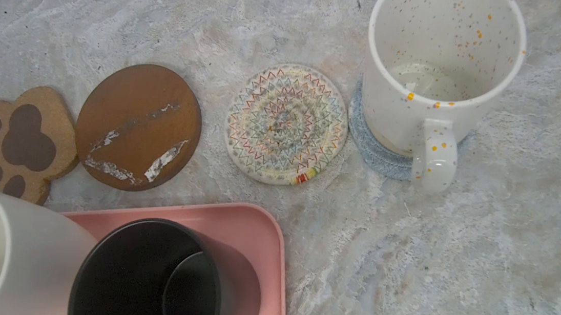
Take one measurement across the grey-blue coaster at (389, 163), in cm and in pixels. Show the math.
Real size ≈ 7.8 cm
Opposite edges: (351, 101), (400, 179)
Size in pixels = √((400 - 351)² + (179 - 101)²) = 92 px
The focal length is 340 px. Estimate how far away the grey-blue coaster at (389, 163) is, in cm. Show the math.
Depth = focal length · real size / size in pixels = 340 · 7.8 / 92 = 28.8 cm
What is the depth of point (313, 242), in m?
0.28
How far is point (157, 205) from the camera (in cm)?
29.8
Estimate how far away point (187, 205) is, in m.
0.28
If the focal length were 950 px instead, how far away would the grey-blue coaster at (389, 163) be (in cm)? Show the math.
Depth = focal length · real size / size in pixels = 950 · 7.8 / 92 = 80.5 cm
